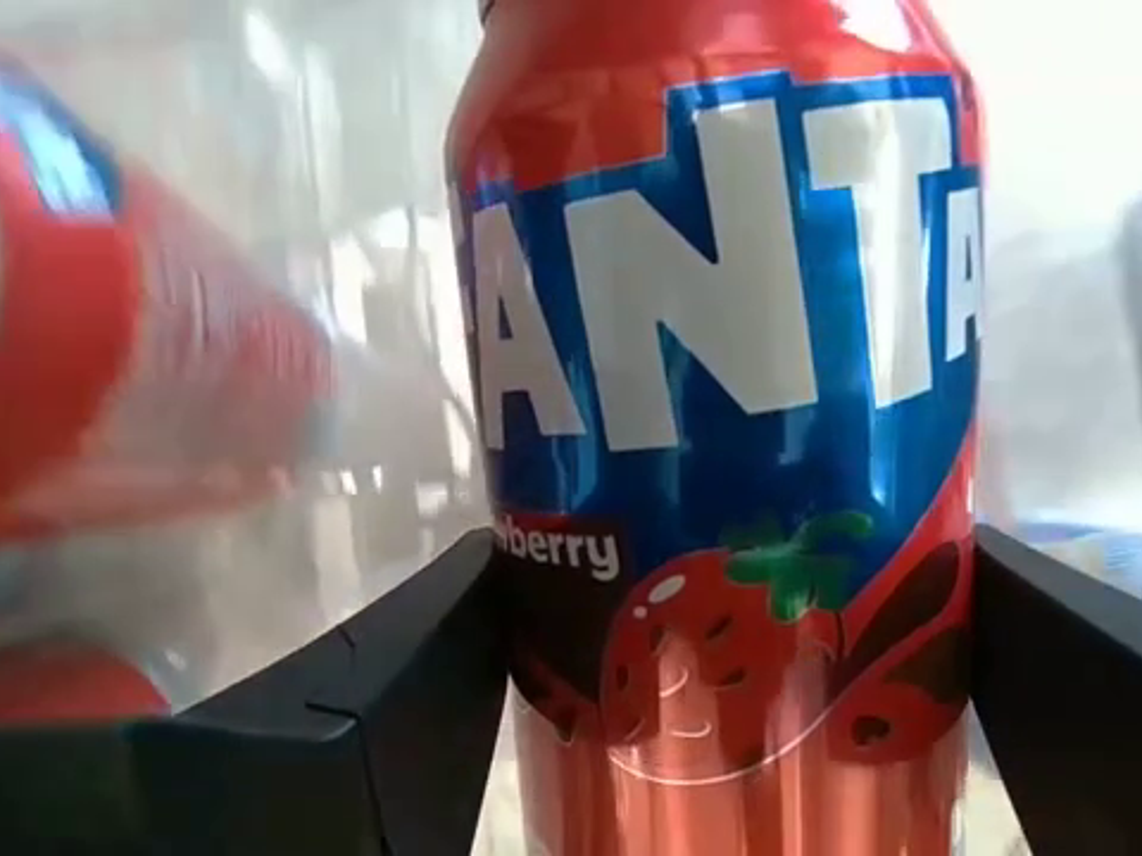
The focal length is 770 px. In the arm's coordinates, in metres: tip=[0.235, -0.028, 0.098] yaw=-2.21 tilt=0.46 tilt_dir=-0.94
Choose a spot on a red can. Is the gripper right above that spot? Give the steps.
Red can: pixel (724, 384)
Going straight down, the gripper lands at: (736, 559)
Error right in the image ~ -0.010 m
Error up in the image ~ 0.020 m
Image right, in the arm's axes = (cos(yaw), sin(yaw)) = (cos(-2.21), sin(-2.21)) = (-0.597, -0.803)
Image up, in the arm's axes = (-sin(yaw), cos(yaw)) = (0.803, -0.597)
Move = error right * image right + error up * image up = -0.010 * (-0.597, -0.803) + 0.020 * (0.803, -0.597) = (0.022, -0.004) m
Target = tip + move = (0.235, -0.028) + (0.022, -0.004) = (0.257, -0.032) m
Length of the move = sqrt(0.022**2 + (-0.004)**2) = 0.022 m
Lined up (within 0.02 m)? 0.022 >= 0.02, so no
